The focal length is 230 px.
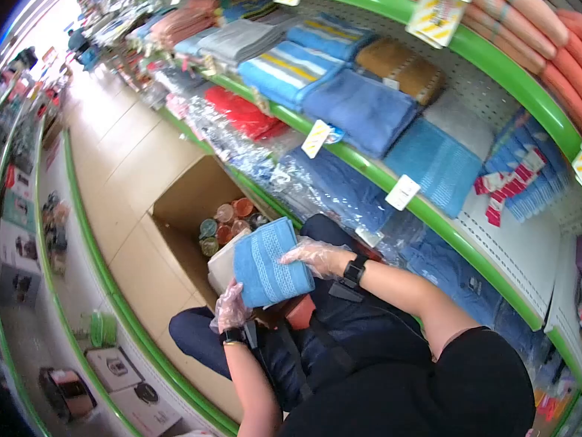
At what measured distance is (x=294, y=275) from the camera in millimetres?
460

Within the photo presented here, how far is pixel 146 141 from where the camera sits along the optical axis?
1.410m

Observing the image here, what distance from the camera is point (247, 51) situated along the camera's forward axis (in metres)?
0.446

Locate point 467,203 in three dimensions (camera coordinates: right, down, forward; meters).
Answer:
(0.379, -0.032, 0.391)

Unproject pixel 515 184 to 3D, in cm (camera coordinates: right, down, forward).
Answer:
(47.7, -7.1, 31.2)

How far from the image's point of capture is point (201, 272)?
910 mm

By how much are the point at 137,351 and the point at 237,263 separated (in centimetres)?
91.0

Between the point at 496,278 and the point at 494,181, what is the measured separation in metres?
0.219

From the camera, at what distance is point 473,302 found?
0.497m

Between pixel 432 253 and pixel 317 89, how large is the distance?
1.781 feet

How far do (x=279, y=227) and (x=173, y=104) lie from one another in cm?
120.7

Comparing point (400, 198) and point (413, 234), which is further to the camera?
point (413, 234)

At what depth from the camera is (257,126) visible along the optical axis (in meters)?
0.740

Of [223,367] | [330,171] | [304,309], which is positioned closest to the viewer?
[223,367]

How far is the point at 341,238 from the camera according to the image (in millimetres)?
659

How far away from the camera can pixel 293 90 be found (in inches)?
15.86

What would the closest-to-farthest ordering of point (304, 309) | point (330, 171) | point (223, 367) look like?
point (223, 367) → point (304, 309) → point (330, 171)

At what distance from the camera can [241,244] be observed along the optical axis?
0.535 m

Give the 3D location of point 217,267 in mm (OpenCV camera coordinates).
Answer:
(-248, 163, 733)

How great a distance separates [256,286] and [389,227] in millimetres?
402

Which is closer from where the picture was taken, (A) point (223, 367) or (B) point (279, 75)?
(B) point (279, 75)

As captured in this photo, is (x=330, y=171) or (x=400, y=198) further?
(x=330, y=171)

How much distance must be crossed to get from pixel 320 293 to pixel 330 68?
55.8 centimetres
